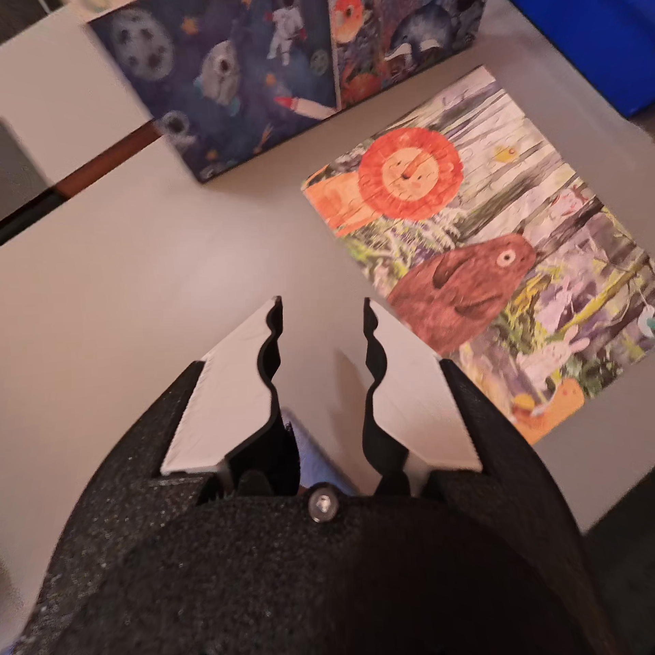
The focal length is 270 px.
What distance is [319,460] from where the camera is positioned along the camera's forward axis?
0.23m

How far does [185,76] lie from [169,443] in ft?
0.78

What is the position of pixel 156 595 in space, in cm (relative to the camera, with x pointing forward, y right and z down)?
(4.1, -2.5, 4.0)

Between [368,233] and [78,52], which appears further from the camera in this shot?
[78,52]

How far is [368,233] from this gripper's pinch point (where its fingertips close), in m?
0.12

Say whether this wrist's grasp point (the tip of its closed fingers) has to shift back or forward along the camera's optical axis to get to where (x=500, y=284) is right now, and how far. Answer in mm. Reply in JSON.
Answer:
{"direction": "forward", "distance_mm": 89}

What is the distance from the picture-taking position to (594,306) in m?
0.24

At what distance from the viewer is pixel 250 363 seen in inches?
3.58

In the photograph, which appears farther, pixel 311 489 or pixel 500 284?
pixel 500 284

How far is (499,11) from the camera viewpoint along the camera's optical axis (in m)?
0.27

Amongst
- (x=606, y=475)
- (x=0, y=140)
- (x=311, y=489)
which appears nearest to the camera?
(x=311, y=489)

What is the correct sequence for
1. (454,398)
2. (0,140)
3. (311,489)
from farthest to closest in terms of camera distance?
(0,140), (454,398), (311,489)

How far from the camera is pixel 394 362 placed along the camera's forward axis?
0.09m

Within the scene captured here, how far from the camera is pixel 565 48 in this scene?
26.4 centimetres

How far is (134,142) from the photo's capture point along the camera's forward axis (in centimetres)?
25.9

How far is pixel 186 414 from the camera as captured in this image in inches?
2.89

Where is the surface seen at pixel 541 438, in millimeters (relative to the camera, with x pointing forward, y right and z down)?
(227, 177, 92)

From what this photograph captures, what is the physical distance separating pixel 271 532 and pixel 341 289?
0.21 meters

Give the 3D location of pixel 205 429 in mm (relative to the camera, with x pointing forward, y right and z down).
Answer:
(70, -31, 26)

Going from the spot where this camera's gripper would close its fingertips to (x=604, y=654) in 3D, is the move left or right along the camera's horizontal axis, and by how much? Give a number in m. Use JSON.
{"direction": "right", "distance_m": 0.039}

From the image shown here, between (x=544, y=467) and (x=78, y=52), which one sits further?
(x=78, y=52)

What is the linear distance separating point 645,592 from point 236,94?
0.47 metres

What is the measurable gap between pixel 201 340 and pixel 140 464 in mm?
188

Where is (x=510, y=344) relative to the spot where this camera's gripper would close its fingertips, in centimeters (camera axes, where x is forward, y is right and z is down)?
(8.3, 15.7, 2.9)

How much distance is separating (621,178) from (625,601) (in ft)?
1.12

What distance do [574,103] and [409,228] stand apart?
205 mm

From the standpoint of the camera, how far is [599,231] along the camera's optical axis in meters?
0.25
